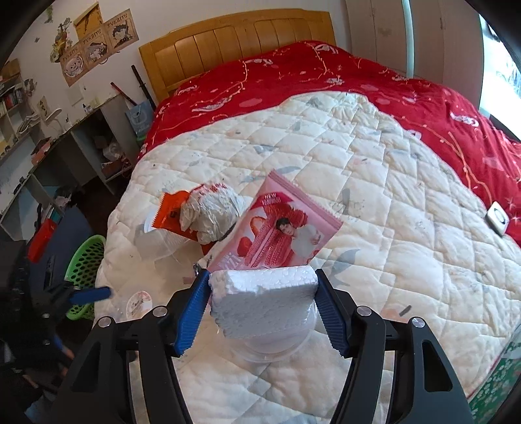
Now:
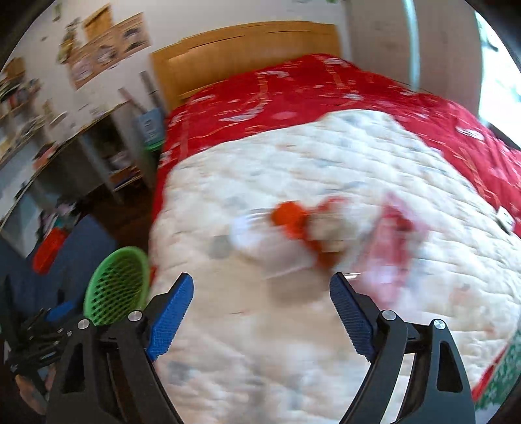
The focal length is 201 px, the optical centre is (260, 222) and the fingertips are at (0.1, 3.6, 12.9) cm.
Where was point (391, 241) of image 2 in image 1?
[257, 237]
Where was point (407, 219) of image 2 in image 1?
[291, 209]
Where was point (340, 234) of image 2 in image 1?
[199, 226]
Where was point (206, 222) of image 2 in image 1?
[138, 212]
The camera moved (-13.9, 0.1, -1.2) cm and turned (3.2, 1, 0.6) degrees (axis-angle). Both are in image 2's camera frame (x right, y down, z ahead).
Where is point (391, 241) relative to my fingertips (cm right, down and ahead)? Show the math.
Same point in image 1: (257, 237)
Lens distortion: too large to triangulate
Estimated depth: about 17.5 cm
Right of the camera: about 13.7 cm
Down from the camera: about 2.0 cm
Offset = (right, down, depth) - fingertips = (13.7, 2.0, 17.5) - (0.1, 3.6, 12.9) = (13.6, -1.6, 4.6) cm
Would the fingertips close on that exact spot? no
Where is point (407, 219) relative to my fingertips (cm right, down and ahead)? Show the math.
Same point in image 1: (291, 209)
Lens distortion: too large to triangulate
Estimated depth: about 17.8 cm
Right of the camera: about 16.2 cm
Down from the camera: about -0.3 cm
Offset = (right, down, depth) - fingertips = (16.2, -0.3, 17.8) - (0.1, 3.6, 12.9) = (16.1, -3.9, 4.9) cm
Would the fingertips close on that exact spot? no
